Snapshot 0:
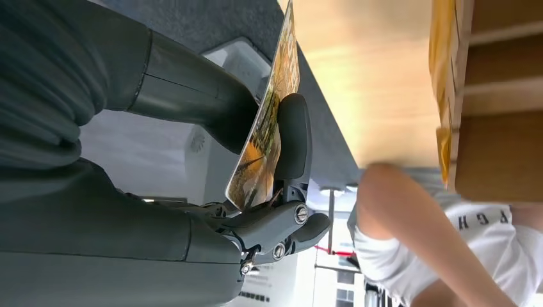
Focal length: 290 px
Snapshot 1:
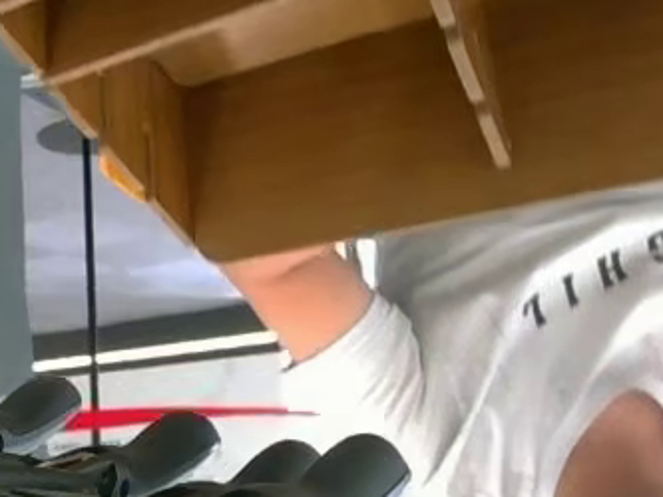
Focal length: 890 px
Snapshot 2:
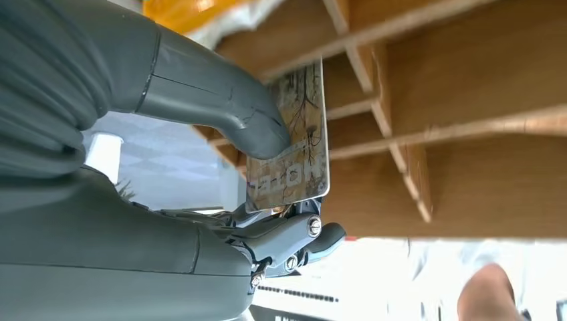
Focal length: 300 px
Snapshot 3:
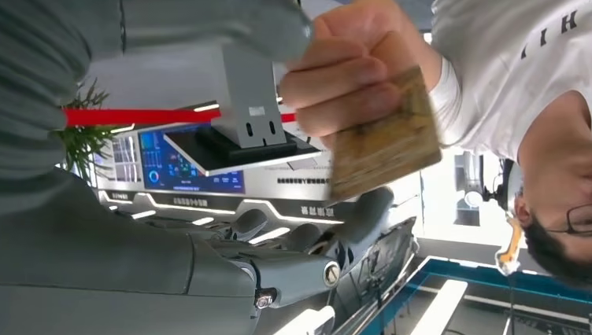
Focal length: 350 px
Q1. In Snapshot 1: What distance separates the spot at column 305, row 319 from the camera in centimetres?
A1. Around 68.2cm

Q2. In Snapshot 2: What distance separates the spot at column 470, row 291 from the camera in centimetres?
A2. Around 59.8cm

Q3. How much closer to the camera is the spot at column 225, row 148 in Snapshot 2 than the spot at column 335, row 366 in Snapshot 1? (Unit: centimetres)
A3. 53.4cm

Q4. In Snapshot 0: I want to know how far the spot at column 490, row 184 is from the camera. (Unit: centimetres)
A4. Around 17.0cm

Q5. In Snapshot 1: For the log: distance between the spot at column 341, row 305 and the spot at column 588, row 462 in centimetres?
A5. Around 23.2cm

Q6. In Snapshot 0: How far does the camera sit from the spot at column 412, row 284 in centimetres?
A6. Around 60.5cm

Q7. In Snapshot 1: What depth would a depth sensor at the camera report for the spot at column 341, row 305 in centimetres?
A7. Around 69.5cm

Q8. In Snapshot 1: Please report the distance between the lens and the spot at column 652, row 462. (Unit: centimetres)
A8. Around 74.5cm

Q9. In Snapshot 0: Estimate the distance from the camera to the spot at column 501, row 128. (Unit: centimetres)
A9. Around 17.7cm

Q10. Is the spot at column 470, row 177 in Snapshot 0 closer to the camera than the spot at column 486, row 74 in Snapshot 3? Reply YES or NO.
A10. YES

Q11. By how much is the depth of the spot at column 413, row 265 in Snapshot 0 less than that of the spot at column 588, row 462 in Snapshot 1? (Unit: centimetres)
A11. 14.0cm

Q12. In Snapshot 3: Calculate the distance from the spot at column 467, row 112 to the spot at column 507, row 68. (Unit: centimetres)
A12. Around 8.9cm

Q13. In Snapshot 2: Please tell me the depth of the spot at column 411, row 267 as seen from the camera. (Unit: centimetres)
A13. Around 64.9cm

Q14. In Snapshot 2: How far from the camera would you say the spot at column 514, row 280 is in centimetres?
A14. Around 59.6cm

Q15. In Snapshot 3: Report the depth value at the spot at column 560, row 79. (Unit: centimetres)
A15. Around 53.2cm

